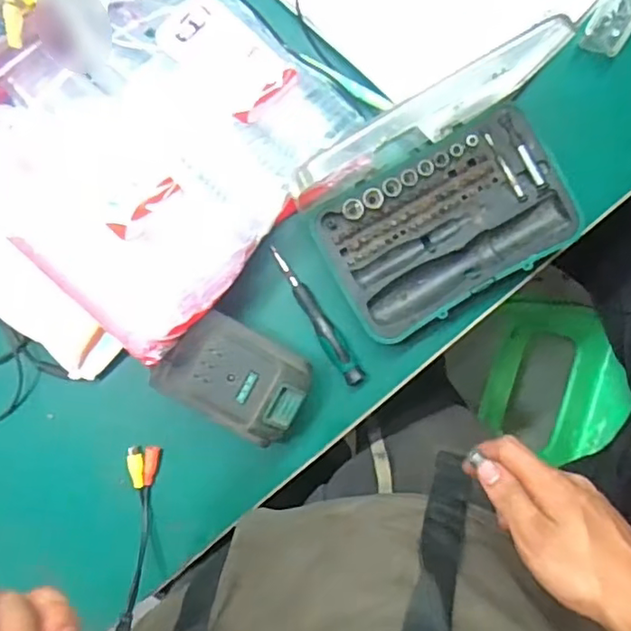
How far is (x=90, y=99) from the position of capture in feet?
1.406

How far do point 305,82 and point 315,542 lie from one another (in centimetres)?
34.2

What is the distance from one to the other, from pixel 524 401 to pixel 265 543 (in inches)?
35.77

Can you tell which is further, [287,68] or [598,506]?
[287,68]

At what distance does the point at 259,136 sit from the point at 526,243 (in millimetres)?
230

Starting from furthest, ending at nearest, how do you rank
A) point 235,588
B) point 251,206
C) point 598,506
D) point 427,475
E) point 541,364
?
point 541,364 → point 427,475 → point 251,206 → point 235,588 → point 598,506

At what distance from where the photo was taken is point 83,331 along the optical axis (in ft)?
1.549

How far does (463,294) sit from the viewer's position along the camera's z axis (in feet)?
1.599

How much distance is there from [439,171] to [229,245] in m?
0.175

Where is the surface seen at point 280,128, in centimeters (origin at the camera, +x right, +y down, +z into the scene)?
(-2.6, -14.2, 46.0)

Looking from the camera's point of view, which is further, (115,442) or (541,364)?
(541,364)

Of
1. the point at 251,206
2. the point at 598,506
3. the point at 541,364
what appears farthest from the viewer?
the point at 541,364

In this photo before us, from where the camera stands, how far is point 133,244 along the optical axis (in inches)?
16.43

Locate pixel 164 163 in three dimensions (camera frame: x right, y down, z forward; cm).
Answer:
(-11.1, -11.2, 44.4)

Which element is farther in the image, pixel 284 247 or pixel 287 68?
pixel 284 247

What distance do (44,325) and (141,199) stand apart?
0.442 ft

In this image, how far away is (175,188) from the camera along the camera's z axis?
0.425m

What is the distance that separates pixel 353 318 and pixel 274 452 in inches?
5.20

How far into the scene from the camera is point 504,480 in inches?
15.58

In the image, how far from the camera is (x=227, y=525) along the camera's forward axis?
20.15 inches

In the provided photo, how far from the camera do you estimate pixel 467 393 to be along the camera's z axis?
121.7 centimetres

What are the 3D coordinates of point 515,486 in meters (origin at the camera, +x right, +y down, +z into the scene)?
(0.129, 0.110, 0.389)

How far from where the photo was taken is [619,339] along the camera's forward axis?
2.609 feet
